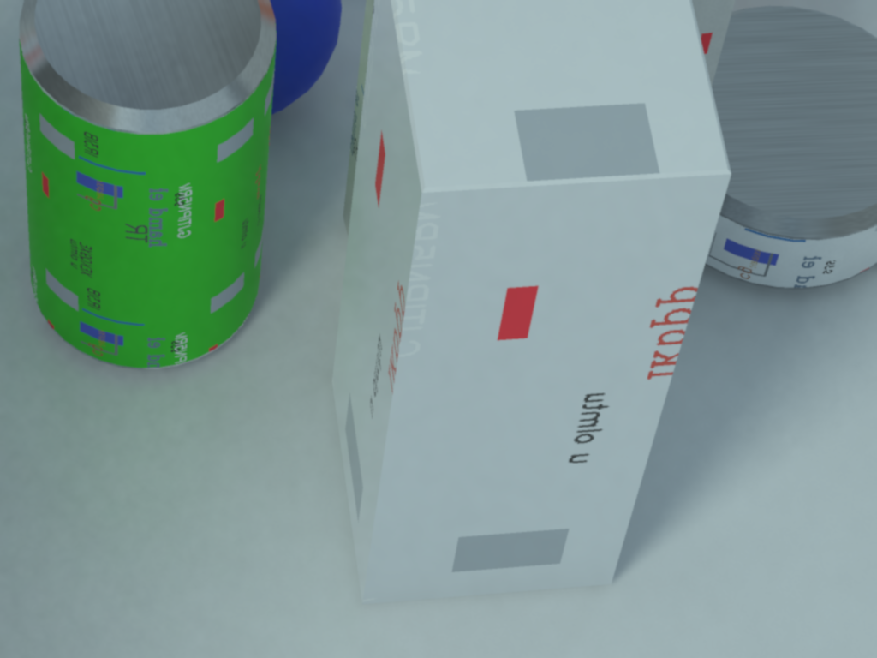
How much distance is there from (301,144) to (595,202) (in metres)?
0.248

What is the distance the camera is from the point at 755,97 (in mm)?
882

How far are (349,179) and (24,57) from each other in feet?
0.442

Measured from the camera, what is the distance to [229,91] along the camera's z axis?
2.490 feet

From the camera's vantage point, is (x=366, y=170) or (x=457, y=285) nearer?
(x=457, y=285)

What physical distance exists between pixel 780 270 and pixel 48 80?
236 millimetres

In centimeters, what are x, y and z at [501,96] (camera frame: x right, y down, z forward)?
(1.4, -5.2, 66.9)

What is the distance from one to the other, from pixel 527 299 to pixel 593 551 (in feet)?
0.438

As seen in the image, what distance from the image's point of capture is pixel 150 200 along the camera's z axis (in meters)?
0.779

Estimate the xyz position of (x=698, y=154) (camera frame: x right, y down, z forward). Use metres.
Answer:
(0.058, -0.039, 0.665)

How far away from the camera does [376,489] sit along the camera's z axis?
2.527 feet

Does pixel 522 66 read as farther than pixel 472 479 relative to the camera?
No

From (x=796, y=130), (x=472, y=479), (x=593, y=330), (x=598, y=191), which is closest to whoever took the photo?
(x=598, y=191)

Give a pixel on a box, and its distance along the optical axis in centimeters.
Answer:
(517, 284), 69.1 centimeters

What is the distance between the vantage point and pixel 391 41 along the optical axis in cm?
68.5

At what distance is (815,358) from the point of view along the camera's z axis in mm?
876

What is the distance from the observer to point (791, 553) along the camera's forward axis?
0.840 metres

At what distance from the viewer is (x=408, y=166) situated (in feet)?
2.202
